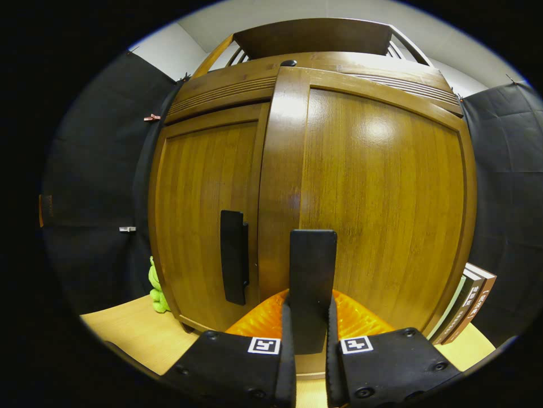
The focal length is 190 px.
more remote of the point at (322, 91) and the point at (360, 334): The point at (322, 91)
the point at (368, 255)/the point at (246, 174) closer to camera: The point at (368, 255)
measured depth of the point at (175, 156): 20.5 cm
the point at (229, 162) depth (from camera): 18.1 cm
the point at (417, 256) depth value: 13.3 cm
